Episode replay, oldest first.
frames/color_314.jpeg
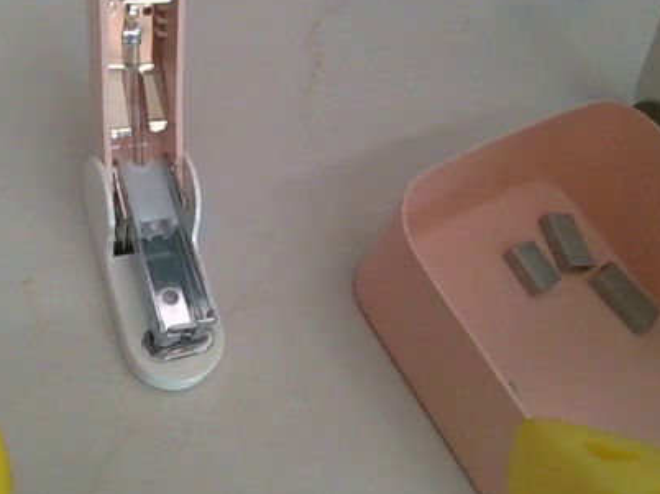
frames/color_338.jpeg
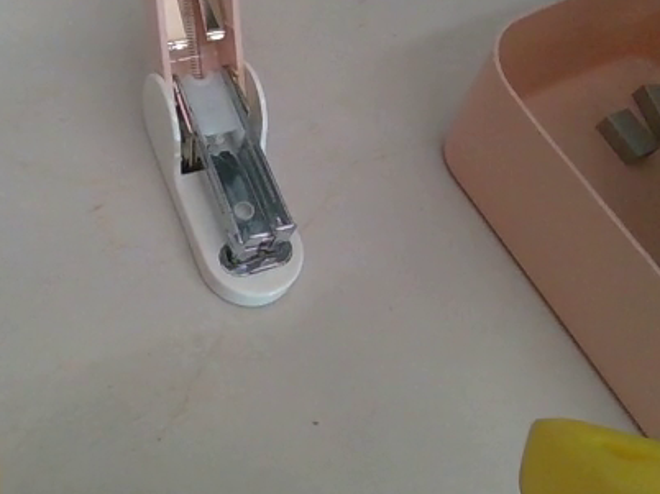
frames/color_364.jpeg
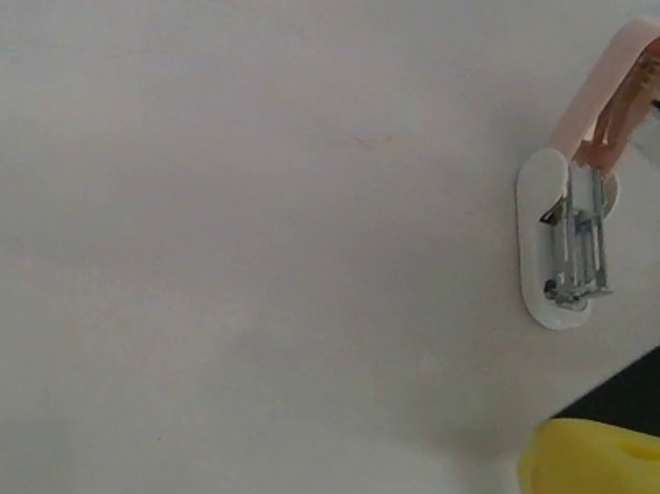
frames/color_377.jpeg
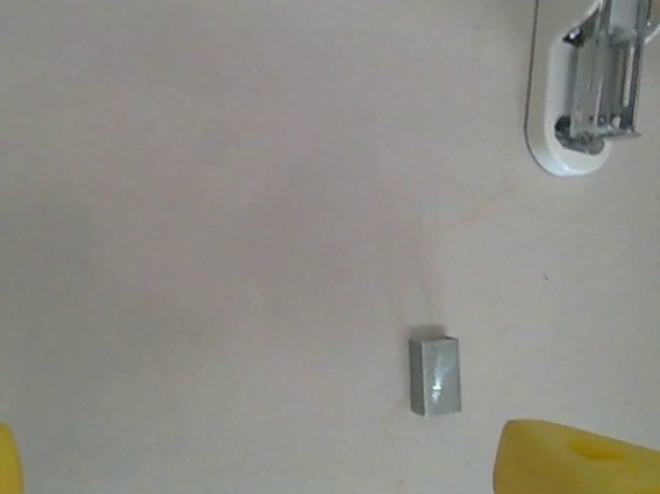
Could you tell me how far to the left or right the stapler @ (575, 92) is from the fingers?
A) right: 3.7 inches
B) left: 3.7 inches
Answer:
A)
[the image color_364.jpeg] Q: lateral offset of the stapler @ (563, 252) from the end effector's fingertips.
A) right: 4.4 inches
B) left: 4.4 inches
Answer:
A)
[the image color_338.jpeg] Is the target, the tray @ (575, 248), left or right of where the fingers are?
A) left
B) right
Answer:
B)
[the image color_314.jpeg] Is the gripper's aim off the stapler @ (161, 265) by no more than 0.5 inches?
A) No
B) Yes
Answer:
A)
